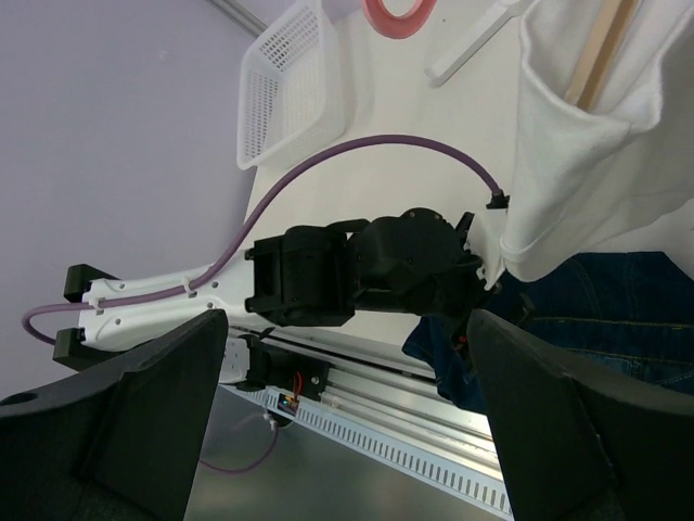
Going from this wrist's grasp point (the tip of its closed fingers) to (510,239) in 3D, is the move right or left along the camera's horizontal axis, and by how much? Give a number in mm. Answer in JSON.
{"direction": "right", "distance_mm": 80}

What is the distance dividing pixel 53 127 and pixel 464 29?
0.747 meters

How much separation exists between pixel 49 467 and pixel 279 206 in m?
0.913

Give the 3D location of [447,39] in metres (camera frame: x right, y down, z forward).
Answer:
(0.169, -0.397, 0.742)

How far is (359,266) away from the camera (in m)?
0.348

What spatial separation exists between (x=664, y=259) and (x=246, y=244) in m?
0.811

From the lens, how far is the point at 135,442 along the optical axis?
0.287 feet

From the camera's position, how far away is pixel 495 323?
0.126 metres

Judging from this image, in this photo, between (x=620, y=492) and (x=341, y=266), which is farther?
(x=341, y=266)

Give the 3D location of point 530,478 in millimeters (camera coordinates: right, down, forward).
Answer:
(43, 51, 100)

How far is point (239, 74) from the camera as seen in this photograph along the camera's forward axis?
3.397 feet

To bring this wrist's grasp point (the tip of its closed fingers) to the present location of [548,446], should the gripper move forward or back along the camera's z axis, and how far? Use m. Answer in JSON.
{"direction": "back", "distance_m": 0.058}

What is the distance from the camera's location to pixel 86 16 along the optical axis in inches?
30.81

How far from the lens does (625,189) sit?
230 millimetres

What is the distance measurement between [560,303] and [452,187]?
25.3 cm

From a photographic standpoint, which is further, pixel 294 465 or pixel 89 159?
pixel 89 159

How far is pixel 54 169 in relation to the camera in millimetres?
760

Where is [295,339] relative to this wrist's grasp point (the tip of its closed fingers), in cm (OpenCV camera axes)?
(-10.6, 12.3, 67.2)

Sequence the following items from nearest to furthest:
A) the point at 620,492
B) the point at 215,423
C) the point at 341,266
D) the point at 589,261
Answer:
the point at 620,492, the point at 341,266, the point at 589,261, the point at 215,423

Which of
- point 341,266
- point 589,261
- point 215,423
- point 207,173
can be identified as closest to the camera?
point 341,266

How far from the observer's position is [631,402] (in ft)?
0.226

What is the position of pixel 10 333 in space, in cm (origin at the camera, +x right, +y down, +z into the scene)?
(-58.9, 11.8, 72.4)

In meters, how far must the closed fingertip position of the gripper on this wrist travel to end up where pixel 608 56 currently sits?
0.146

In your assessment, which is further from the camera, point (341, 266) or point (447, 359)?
point (447, 359)

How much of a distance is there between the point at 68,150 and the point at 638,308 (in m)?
0.922

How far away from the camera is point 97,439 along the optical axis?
2.95 inches

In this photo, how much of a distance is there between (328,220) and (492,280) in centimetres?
49.5
